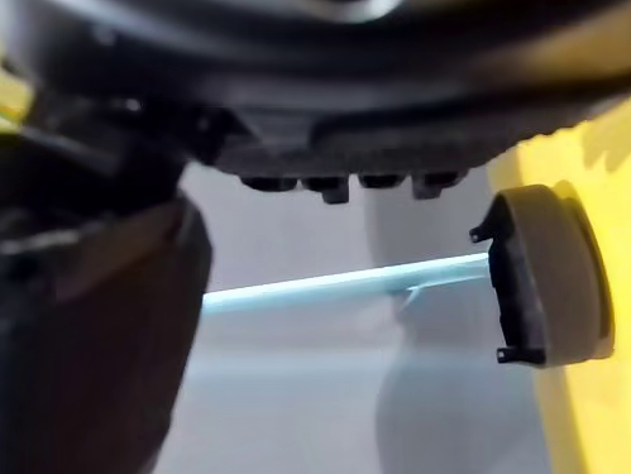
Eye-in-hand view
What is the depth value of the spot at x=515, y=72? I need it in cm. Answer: Looks like 4.9 cm.
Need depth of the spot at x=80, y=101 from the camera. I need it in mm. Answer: I'd say 56 mm.
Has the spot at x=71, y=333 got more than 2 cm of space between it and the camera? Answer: yes
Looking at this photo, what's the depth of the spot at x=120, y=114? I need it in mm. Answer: Somewhere near 56 mm.
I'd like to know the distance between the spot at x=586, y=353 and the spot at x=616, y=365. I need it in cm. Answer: Roughly 2.5 cm.
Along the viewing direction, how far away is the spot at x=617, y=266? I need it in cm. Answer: The depth is 17.1 cm.
